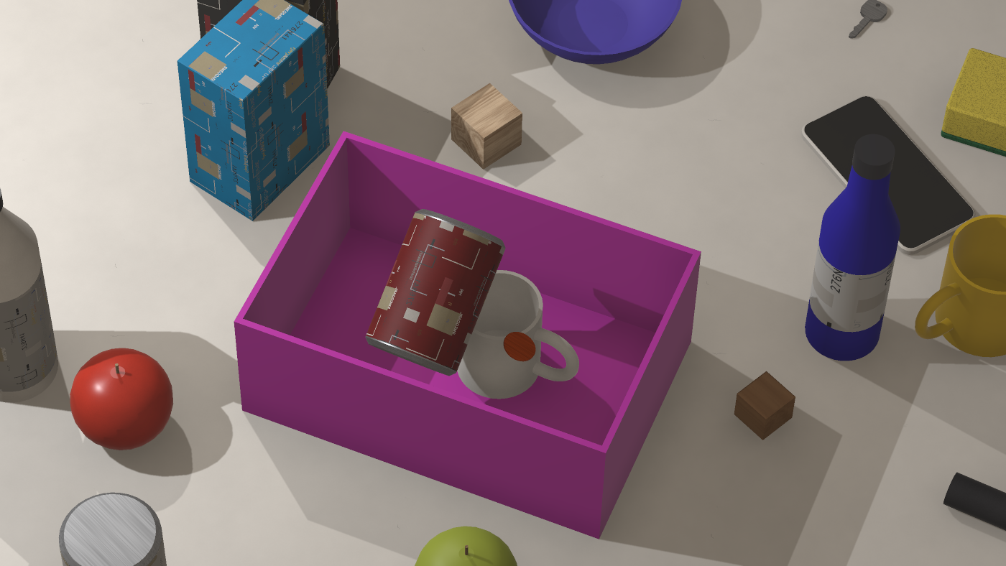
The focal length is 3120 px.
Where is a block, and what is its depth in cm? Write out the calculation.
Position in the image: (764, 405)
Edge pixels: (744, 387), (784, 423)
Size in pixels = √((784 - 744)² + (423 - 387)²) = 54 px
Real size ≈ 4.2 cm
Distance from the camera = focal length × real size / size in pixels = 3120 × 4.2 / 54 = 242.7 cm
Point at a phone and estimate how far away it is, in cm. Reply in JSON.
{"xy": [911, 173], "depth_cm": 258.2}
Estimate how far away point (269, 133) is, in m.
2.495
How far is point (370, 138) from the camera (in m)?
2.605
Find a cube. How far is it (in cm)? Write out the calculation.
Position in the image: (486, 126)
Edge pixels: (457, 144), (515, 106)
Size in pixels = √((515 - 457)² + (144 - 106)²) = 69 px
Real size ≈ 6.0 cm
Distance from the camera = focal length × real size / size in pixels = 3120 × 6.0 / 69 = 271.3 cm
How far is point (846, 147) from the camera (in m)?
2.597
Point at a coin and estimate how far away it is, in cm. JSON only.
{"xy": [519, 346], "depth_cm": 237.7}
